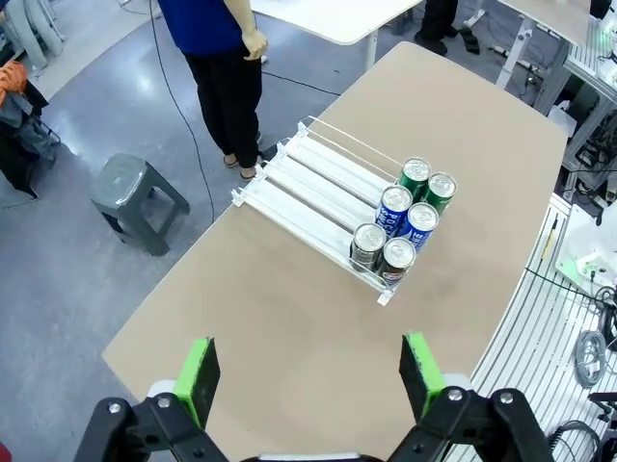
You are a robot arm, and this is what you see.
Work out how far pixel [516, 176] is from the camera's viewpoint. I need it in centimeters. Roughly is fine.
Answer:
74 centimeters
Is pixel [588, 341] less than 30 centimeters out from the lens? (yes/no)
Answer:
no
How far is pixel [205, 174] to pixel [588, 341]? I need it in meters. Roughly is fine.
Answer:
1.86 meters
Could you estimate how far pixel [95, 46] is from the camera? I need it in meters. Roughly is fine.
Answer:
2.54 meters
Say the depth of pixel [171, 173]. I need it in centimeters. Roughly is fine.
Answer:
186 centimeters
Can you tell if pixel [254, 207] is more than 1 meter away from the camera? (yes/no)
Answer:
no
